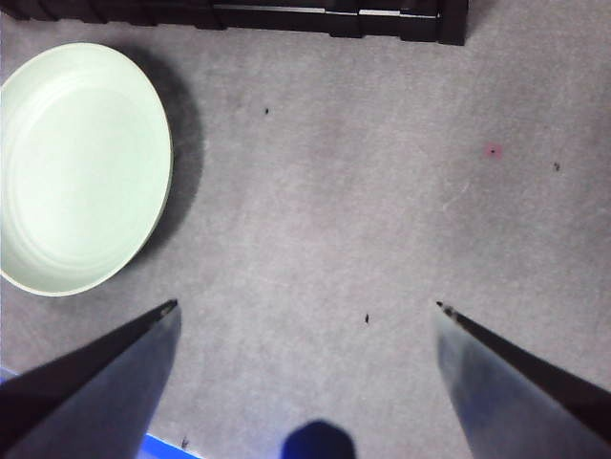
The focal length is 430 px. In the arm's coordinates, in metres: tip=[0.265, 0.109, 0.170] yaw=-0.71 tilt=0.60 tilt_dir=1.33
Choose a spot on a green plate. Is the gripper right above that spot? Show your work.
Green plate: at (81, 167)
Where the gripper would land: (381, 304)
Error right in the image ≈ -0.249 m
Error up in the image ≈ 0.109 m
Image right, in the arm's axes = (cos(yaw), sin(yaw)) = (cos(-0.71), sin(-0.71)) = (0.758, -0.652)
Image up, in the arm's axes = (-sin(yaw), cos(yaw)) = (0.652, 0.758)
Move = error right · image right + error up · image up = -0.249 · (0.758, -0.652) + 0.109 · (0.652, 0.758) = (-0.118, 0.245) m
Target = tip + move = (0.265, 0.109) + (-0.118, 0.245) = (0.147, 0.354) m
Distance to move = √((-0.118)² + 0.245²) = 0.272 m
Lined up (within 0.02 m)? 0.272 ≥ 0.02, so no
